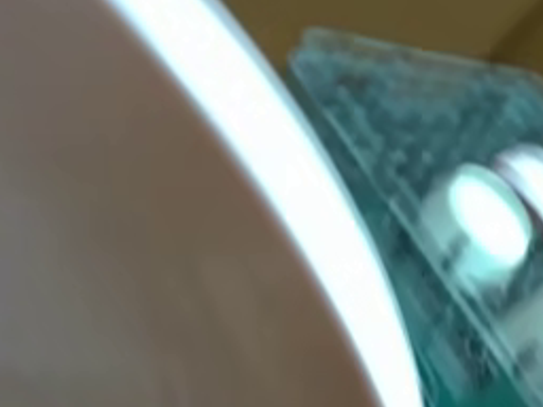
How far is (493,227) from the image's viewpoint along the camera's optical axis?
598mm

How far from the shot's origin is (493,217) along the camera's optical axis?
24.05 inches

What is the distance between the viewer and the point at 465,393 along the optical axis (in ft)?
1.603

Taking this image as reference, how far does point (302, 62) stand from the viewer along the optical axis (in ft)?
1.923

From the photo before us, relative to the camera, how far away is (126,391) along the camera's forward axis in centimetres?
12.9

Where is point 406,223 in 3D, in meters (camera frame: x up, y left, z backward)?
(-0.015, -0.103, -0.519)

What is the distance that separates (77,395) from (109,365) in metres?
0.010

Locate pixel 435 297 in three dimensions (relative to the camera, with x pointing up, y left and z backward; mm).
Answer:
(-71, -124, -507)

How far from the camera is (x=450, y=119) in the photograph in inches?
31.50

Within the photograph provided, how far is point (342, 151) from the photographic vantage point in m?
0.560

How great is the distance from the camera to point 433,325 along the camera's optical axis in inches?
19.98

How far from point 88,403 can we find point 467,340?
400 millimetres

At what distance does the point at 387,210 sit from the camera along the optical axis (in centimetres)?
53.4

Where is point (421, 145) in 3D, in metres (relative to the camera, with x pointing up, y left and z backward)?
(0.064, -0.162, -0.738)
